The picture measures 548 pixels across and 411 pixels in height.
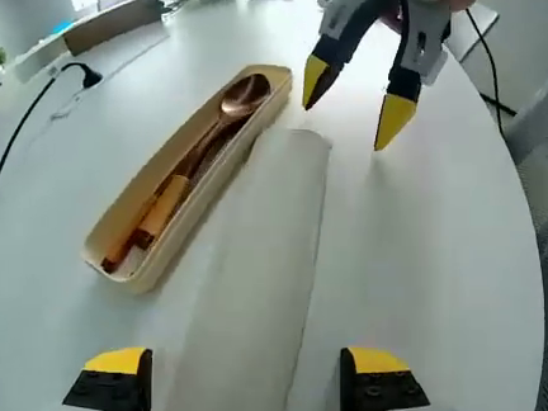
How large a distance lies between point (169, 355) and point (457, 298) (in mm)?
175

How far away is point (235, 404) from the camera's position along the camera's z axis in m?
0.099

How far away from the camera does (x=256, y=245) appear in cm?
15.4

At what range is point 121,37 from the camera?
568 millimetres

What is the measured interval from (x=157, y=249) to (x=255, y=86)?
0.167 metres

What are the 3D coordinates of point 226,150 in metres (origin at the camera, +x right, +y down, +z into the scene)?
(-0.032, -0.037, 0.176)

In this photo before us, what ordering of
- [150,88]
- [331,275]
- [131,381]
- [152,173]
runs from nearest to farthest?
[131,381], [331,275], [152,173], [150,88]

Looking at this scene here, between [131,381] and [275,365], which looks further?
[275,365]

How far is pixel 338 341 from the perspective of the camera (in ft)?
0.408

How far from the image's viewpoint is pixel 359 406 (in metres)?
0.061

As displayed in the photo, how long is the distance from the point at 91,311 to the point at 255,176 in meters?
0.145

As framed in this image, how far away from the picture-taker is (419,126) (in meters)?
0.231

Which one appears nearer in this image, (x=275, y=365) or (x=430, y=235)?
(x=275, y=365)

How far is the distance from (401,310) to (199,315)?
0.113 m

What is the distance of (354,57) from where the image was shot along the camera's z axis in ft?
1.082

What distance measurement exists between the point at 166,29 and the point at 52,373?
0.689 metres

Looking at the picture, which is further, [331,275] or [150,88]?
[150,88]

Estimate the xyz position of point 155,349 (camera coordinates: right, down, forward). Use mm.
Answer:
(-65, 78, 121)

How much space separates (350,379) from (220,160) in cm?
14.6

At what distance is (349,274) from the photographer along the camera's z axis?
14.7 centimetres

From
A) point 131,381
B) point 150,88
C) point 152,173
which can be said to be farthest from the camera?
point 150,88

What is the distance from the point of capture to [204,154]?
194 mm

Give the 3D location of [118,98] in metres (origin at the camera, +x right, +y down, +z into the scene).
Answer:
(-0.207, -0.151, 0.300)
